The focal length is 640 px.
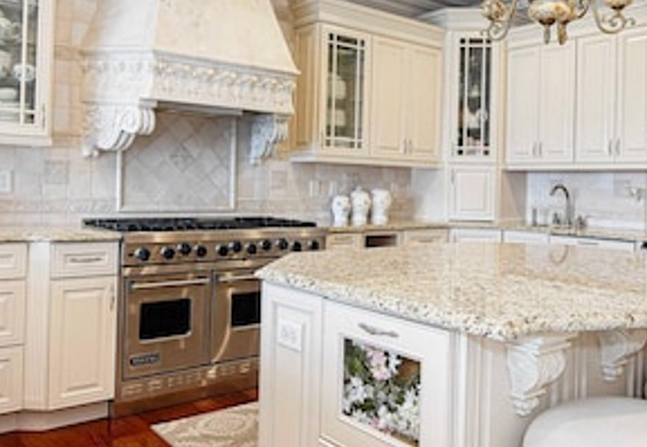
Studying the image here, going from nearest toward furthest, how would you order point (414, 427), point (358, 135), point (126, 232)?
point (414, 427), point (126, 232), point (358, 135)

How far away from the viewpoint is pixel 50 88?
3.35 meters

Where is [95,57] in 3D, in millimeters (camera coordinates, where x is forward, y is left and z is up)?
(3628, 1266, 936)

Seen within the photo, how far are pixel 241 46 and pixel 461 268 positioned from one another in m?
2.27

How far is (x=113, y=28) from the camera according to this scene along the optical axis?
3.59m

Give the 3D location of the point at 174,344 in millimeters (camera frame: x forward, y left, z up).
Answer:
(3497, 787, -642)

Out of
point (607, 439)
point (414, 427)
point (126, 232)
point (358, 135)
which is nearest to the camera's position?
point (607, 439)

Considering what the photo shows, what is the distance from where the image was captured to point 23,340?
3.14 meters

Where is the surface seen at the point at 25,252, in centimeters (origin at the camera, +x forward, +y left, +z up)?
(313, 140, -13)

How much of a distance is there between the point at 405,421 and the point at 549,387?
372mm

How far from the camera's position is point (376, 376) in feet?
5.55

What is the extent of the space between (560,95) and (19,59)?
357cm

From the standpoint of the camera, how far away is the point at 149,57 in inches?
134

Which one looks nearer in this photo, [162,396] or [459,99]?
[162,396]

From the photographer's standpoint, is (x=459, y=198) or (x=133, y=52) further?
(x=459, y=198)

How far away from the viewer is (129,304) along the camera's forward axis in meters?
3.34

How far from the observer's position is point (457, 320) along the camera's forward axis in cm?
137

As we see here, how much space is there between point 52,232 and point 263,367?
1.61m

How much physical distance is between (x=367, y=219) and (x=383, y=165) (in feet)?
1.47

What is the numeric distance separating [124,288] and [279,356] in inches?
61.6

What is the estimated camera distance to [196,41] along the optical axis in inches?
139

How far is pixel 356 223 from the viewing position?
4746mm
